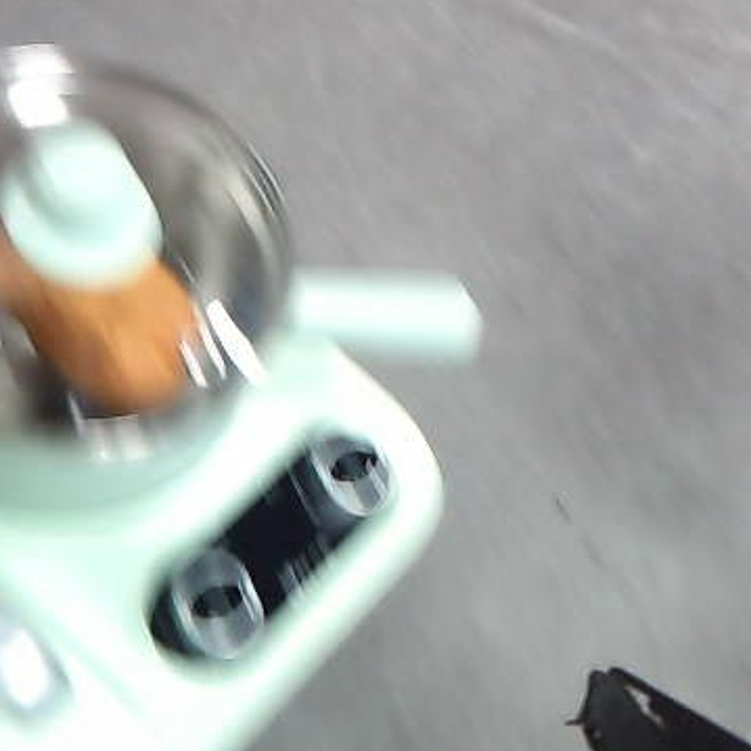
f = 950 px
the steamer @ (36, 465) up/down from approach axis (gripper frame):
1.4 inches down.
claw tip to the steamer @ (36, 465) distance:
8.3 inches.
